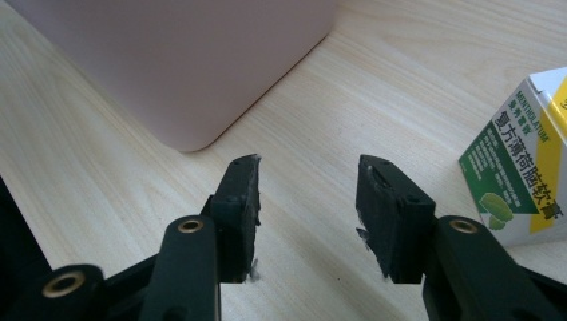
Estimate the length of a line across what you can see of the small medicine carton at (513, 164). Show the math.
Actual span: about 6.0 cm
Edges: (513, 91), (513, 244)
Span in pixels = 244 - 91 = 153 px
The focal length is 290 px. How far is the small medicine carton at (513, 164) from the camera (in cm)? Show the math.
Distance = focal length * actual span / span in pixels = 290 * 6.0 / 153 = 11.4 cm
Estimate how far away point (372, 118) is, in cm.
16.8
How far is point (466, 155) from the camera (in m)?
0.14
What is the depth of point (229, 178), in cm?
8.5
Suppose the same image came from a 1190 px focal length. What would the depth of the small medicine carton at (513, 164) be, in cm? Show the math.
Distance = focal length * actual span / span in pixels = 1190 * 6.0 / 153 = 46.7 cm
